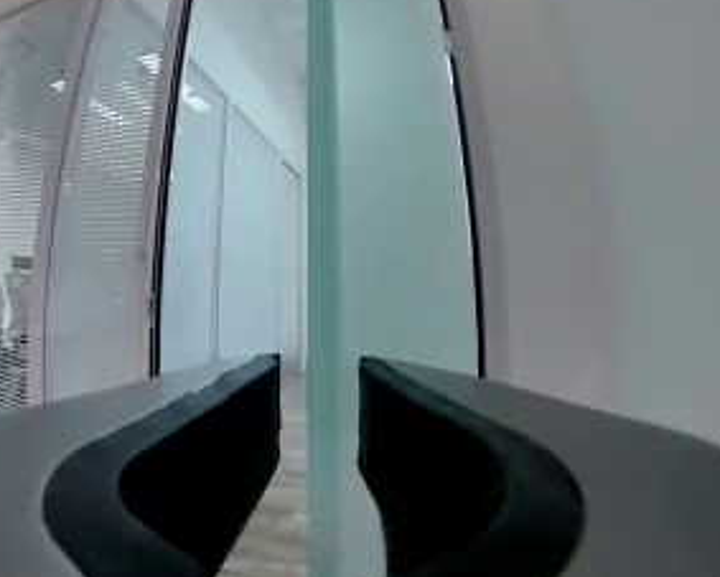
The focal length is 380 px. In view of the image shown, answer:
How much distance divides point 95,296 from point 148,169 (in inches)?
17.37

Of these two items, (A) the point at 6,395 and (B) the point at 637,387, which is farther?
(A) the point at 6,395

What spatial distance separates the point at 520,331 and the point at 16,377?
162.0cm

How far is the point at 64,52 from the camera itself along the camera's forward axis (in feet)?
3.491

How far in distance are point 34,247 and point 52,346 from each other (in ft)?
1.150

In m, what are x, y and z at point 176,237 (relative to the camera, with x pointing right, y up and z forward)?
(-0.545, 0.131, 1.074)

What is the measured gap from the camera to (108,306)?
107.3 centimetres

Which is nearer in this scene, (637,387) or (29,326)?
(637,387)

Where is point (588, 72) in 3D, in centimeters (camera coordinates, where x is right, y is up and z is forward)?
(57.5, 48.2, 76.6)

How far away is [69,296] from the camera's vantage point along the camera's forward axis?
108.8 centimetres

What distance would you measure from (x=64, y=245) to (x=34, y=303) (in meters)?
0.244

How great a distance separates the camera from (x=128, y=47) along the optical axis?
3.409 feet

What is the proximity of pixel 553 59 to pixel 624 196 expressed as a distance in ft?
1.435

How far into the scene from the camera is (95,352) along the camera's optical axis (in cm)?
108.6

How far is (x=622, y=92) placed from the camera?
2.242 feet

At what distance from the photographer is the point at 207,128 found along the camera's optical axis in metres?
1.066

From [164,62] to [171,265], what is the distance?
0.685m

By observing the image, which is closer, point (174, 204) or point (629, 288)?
point (629, 288)

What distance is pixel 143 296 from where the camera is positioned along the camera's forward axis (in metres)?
1.052

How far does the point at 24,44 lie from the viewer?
109.8 centimetres

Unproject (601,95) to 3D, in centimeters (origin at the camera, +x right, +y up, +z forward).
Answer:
(58.0, 40.9, 74.9)
